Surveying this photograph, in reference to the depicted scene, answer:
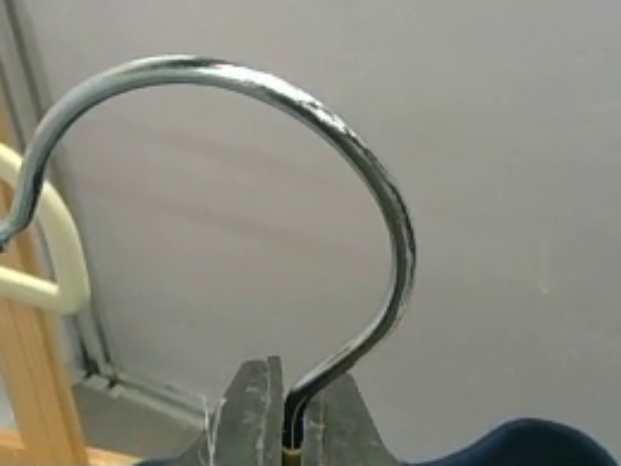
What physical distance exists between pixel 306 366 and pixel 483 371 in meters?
0.167

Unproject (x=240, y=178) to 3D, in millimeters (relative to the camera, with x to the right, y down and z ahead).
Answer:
(-54, -41, 717)

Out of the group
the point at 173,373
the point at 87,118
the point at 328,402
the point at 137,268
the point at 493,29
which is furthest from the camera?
the point at 173,373

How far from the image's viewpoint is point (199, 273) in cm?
80.5

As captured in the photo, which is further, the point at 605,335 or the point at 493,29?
the point at 605,335

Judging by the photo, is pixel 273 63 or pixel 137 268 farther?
pixel 137 268

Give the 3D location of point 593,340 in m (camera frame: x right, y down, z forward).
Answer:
(0.193, 0.074, 0.637)

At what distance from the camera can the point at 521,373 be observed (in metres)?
0.686

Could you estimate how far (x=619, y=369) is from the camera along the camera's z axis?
638 millimetres

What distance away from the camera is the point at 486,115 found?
583mm

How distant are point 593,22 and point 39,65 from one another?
44.4 cm

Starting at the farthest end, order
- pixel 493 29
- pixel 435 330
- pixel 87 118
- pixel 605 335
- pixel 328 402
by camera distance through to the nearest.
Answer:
pixel 87 118, pixel 435 330, pixel 605 335, pixel 493 29, pixel 328 402

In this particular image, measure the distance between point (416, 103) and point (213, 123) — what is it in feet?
0.552

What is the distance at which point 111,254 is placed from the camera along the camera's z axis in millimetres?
852

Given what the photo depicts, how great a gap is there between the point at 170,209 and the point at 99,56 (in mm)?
136

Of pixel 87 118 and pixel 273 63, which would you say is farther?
pixel 87 118

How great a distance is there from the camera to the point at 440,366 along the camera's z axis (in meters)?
0.722

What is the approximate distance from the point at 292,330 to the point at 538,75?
328mm

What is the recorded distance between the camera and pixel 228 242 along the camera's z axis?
0.765 metres

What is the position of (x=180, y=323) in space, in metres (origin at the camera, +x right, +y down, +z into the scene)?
(-0.120, 0.084, 0.859)

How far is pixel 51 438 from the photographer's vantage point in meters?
0.699

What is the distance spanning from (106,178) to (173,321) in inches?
6.00

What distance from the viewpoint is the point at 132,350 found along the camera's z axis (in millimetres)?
924
